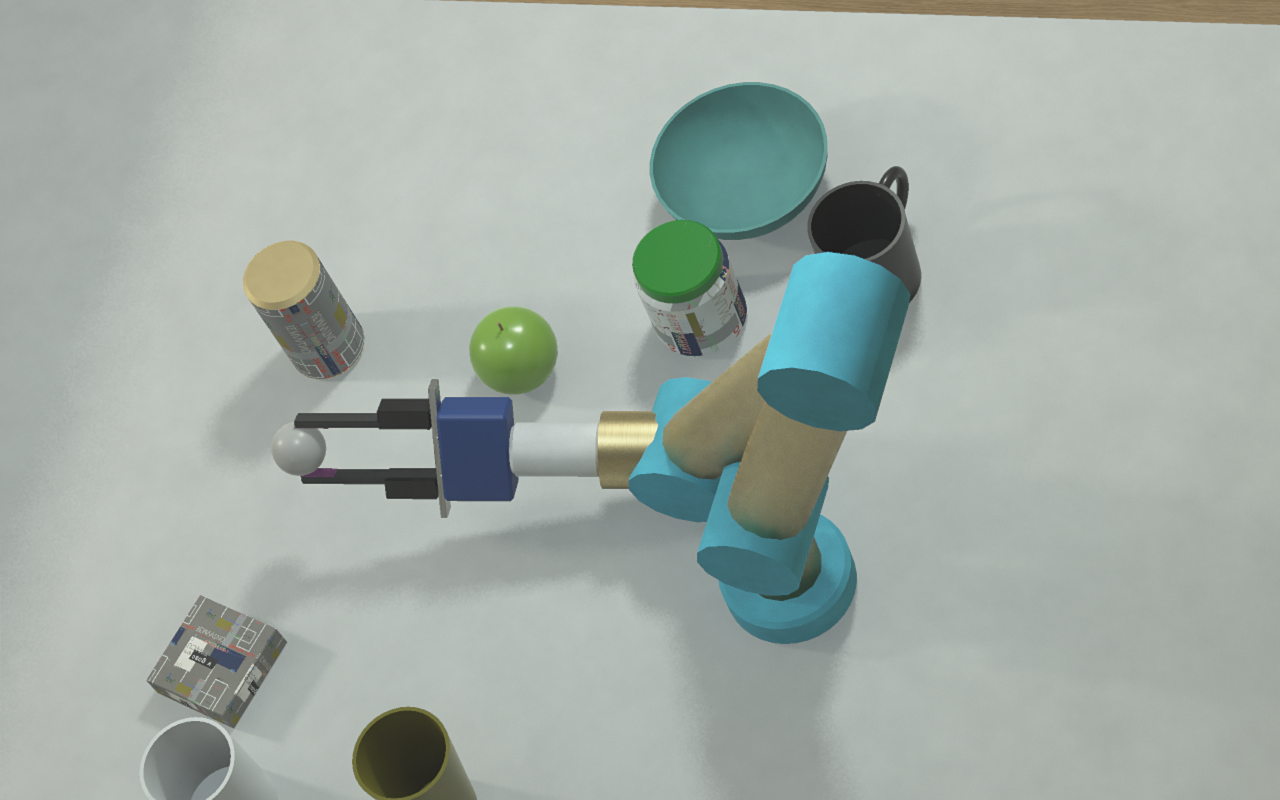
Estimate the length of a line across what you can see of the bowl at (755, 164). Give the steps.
Physical size: about 14.0 cm
Edges: (666, 123), (815, 192)
Size in pixels = sqrt((815 - 666)^2 + (192 - 123)^2) = 164 px
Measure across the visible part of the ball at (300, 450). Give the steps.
Physical size: about 4.2 cm
Edges: (272, 442), (324, 457)
Size in pixels = sqrt((324 - 272)^2 + (457 - 442)^2) = 54 px
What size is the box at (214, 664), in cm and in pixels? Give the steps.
Physical size: about 8.5 cm
Edges: (188, 706), (245, 615)
Size in pixels = sqrt((245 - 188)^2 + (706 - 615)^2) = 107 px
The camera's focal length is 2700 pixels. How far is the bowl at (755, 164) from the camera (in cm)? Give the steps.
Distance from the camera = focal length * physical size / size in pixels = 2700 * 14.0 / 164 = 230.5 cm
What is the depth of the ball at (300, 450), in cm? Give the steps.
Distance from the camera = focal length * physical size / size in pixels = 2700 * 4.2 / 54 = 210.0 cm
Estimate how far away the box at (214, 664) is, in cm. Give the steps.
Distance from the camera = focal length * physical size / size in pixels = 2700 * 8.5 / 107 = 214.5 cm
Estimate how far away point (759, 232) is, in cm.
220.2
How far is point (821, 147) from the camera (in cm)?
223.6
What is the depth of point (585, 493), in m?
2.17
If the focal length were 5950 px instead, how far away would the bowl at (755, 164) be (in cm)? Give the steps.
Distance from the camera = focal length * physical size / size in pixels = 5950 * 14.0 / 164 = 507.9 cm
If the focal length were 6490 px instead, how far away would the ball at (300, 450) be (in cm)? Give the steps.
Distance from the camera = focal length * physical size / size in pixels = 6490 * 4.2 / 54 = 504.8 cm
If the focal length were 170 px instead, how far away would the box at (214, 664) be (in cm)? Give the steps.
Distance from the camera = focal length * physical size / size in pixels = 170 * 8.5 / 107 = 13.5 cm
